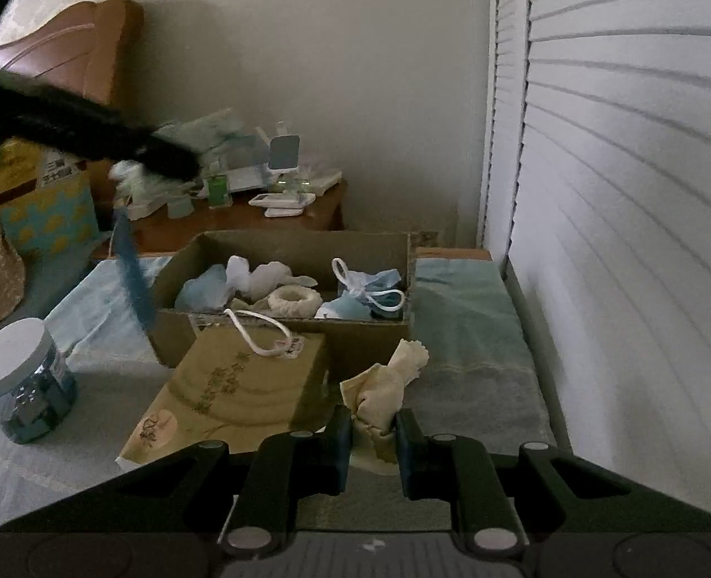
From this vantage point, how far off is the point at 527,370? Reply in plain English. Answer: The point at 527,370 sits about 0.314 m away.
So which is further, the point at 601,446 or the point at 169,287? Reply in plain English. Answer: I think the point at 169,287.
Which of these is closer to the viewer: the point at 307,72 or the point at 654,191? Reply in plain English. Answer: The point at 654,191 is in front.
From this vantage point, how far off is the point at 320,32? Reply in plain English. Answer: Somewhere near 0.827 m.
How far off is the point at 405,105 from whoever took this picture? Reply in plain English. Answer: It's roughly 0.892 m from the lens.
